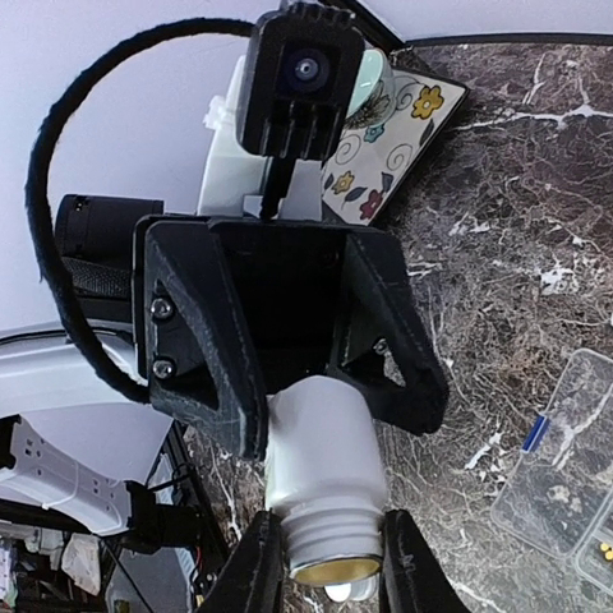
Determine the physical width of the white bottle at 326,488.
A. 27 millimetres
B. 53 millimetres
A
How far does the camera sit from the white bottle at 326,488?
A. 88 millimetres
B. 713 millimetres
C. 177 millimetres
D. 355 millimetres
A
